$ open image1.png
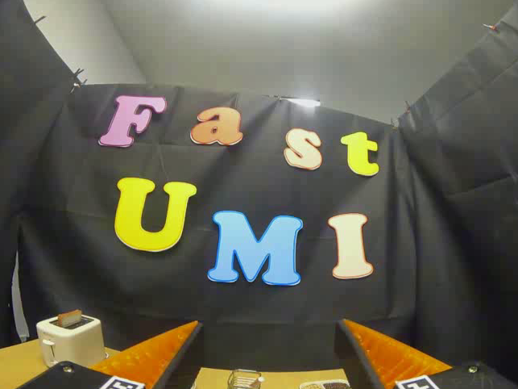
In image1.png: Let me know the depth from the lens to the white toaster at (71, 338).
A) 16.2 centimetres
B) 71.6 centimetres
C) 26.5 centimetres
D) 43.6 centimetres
D
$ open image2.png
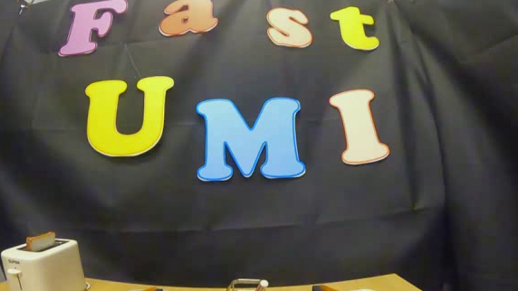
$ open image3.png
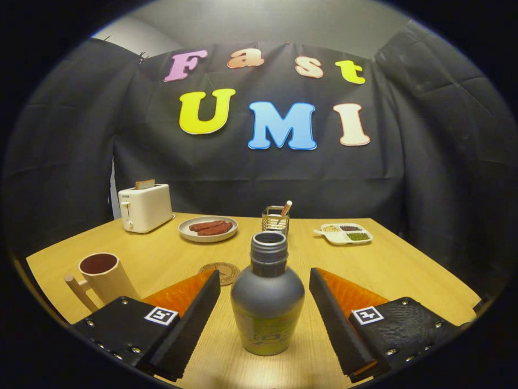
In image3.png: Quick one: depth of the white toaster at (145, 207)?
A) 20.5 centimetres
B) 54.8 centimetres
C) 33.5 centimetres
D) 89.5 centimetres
B
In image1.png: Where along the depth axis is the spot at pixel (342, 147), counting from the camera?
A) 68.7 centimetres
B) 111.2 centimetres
B
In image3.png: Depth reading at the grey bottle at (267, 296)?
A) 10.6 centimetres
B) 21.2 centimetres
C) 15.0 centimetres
A
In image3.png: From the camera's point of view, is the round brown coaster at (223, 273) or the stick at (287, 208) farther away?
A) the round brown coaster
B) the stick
B
